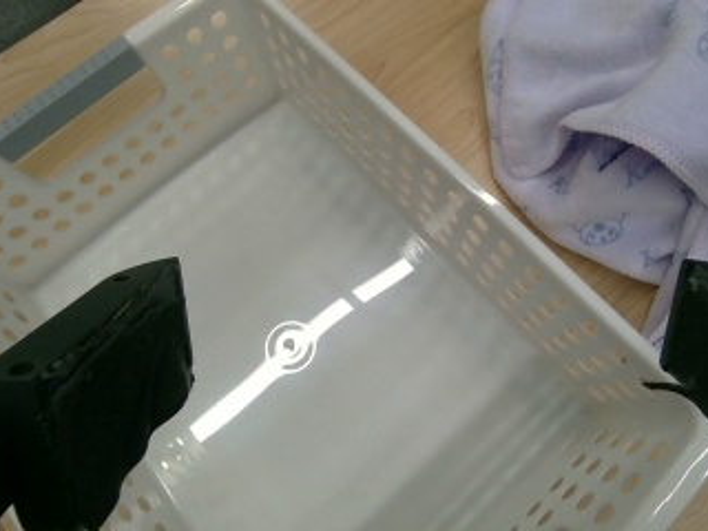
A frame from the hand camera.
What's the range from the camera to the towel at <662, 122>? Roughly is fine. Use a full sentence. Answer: The distance between the lens and the towel at <662, 122> is 7 inches.
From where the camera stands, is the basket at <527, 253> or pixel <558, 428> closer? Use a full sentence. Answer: Of the basket at <527, 253> and pixel <558, 428>, the one in front from the camera's view is the basket at <527, 253>.
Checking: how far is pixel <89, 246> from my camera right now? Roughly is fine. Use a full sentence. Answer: From where the picture was taken, pixel <89, 246> is about 11 inches away.
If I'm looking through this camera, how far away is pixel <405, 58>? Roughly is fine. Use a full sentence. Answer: From the lens, pixel <405, 58> is about 12 inches away.
